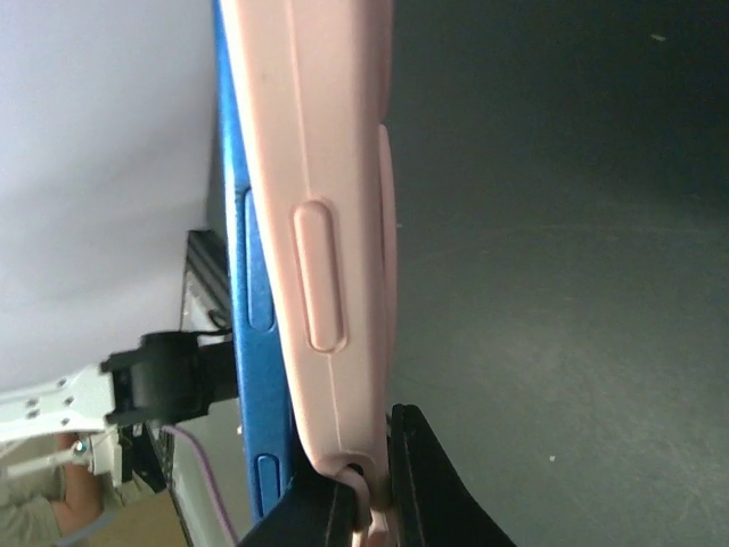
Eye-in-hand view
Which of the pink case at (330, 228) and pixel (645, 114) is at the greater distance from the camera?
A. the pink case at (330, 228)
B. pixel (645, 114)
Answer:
B
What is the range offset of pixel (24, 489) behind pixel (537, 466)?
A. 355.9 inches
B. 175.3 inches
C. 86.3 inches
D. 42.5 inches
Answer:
D
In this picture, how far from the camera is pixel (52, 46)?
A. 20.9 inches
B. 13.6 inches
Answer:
A
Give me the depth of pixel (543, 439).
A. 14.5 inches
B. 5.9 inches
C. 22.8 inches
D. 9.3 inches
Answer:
D
